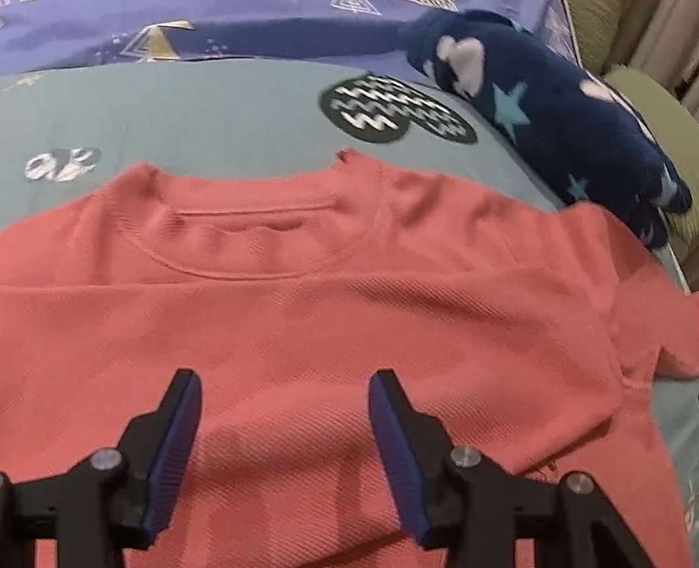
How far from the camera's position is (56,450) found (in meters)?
0.104

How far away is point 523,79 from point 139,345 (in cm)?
34.2

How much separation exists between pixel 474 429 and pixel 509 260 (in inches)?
4.34

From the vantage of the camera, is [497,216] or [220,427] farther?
[497,216]

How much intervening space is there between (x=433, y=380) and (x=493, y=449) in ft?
0.129

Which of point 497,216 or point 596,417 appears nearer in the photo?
point 596,417

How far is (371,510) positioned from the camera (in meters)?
0.126

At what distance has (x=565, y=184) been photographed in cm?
28.4

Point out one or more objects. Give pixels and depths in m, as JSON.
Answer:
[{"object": "coral-red knit shirt", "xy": [275, 325], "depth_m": 0.159}, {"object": "teal bedspread", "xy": [195, 125], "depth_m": 0.224}, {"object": "dark blue star-print fleece", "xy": [554, 125], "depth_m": 0.278}]

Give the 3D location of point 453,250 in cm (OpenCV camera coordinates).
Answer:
(5.5, -1.7, 21.3)

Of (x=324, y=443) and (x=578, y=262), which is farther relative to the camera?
(x=578, y=262)

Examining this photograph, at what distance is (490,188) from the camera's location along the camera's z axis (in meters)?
0.254

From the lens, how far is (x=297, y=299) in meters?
0.169

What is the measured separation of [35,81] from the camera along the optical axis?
8.84 inches

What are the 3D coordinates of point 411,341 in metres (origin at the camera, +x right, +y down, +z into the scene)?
(0.027, 0.024, 0.173)

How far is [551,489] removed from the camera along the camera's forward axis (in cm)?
7.0

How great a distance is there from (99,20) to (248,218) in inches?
16.94

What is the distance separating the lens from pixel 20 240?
139 millimetres
